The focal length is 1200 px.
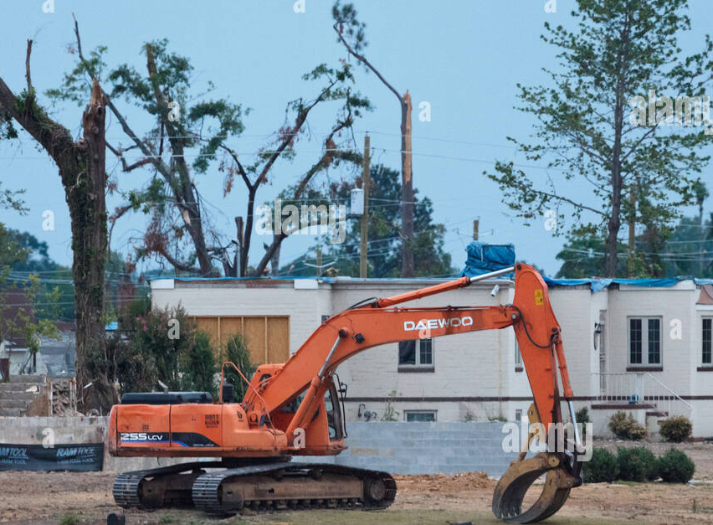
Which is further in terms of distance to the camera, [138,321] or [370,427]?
[138,321]

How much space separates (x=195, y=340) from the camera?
3215cm

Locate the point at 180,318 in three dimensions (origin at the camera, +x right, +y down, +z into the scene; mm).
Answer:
(-4855, 1547, 32874)

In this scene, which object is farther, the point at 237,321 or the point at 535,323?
the point at 237,321

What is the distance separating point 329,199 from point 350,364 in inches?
516

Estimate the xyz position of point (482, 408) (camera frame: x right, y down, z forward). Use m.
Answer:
(3.87, 4.48, 37.14)

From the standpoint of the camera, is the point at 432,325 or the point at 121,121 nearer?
the point at 432,325

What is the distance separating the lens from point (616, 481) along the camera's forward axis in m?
28.5

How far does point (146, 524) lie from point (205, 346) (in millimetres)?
14000

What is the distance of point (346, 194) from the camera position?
164ft

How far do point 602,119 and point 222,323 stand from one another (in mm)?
18738

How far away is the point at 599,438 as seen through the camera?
3898 centimetres

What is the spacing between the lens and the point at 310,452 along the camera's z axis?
1990cm

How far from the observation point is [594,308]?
39.8 m

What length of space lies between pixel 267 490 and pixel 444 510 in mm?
3580

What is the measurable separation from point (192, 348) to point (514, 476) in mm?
16026

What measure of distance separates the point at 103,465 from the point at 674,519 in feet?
44.5

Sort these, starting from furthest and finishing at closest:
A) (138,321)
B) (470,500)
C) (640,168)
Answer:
(640,168) → (138,321) → (470,500)

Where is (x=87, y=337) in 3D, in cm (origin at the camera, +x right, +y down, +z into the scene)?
(-741, 208, 3272)

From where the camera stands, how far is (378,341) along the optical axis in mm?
18601

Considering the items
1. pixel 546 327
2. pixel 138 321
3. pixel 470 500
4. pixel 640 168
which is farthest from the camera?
pixel 640 168

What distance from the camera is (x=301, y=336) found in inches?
1399

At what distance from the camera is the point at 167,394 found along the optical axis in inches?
786
